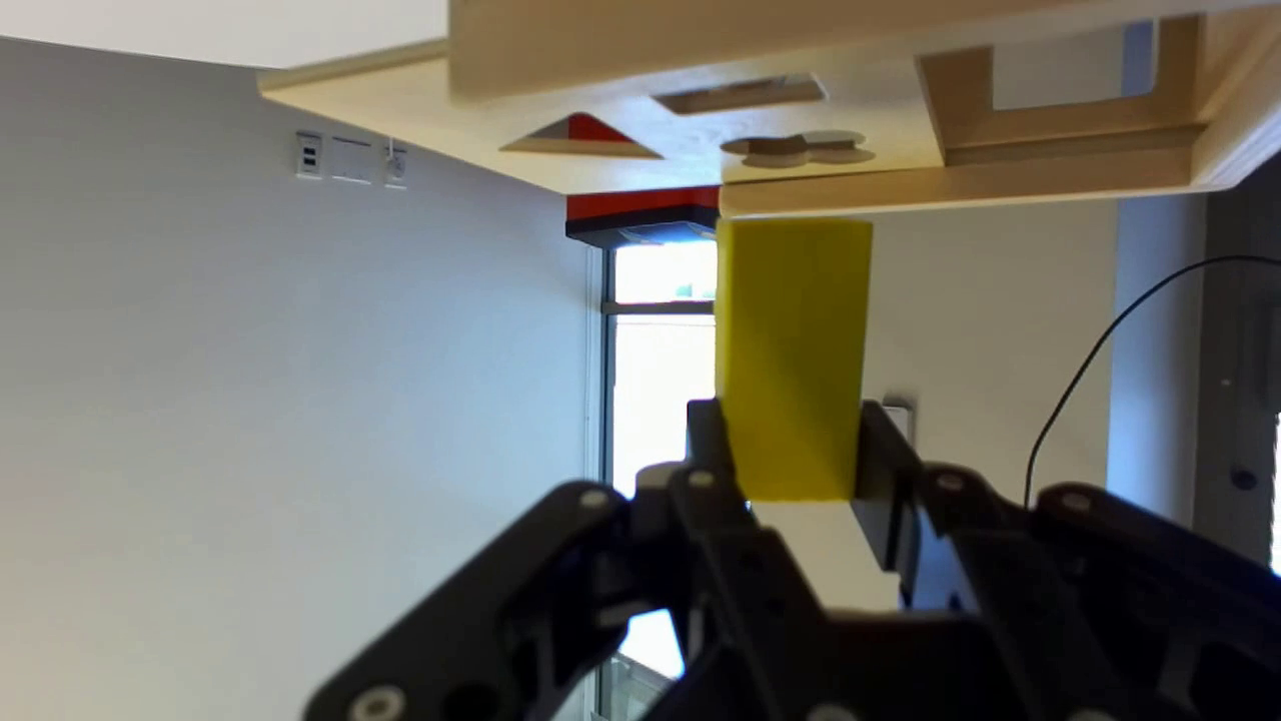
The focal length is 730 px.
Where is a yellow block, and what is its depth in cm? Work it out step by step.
Pixel: (795, 346)
Opposite edges: (781, 503), (796, 219)
Span in pixels = √((796 − 781)² + (503 − 219)²) = 284 px
Real span ≈ 6.1 cm
Depth = focal length × real span ÷ span in pixels = 730 × 6.1 ÷ 284 = 15.7 cm
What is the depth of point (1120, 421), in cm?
116.0
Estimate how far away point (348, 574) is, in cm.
219.5
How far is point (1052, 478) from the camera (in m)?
1.171
